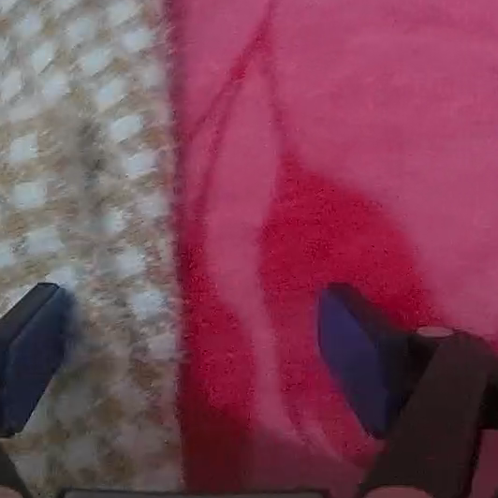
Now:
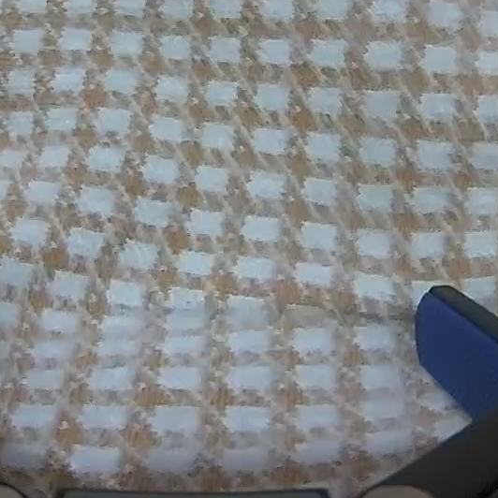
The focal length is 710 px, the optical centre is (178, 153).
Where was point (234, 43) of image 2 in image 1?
out of view
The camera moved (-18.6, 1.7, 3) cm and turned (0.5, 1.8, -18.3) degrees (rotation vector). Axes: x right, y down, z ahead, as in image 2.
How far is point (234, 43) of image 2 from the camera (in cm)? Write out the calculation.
In image 1: out of view, so can't triangulate
Depth by eye ≈ 16.3 cm
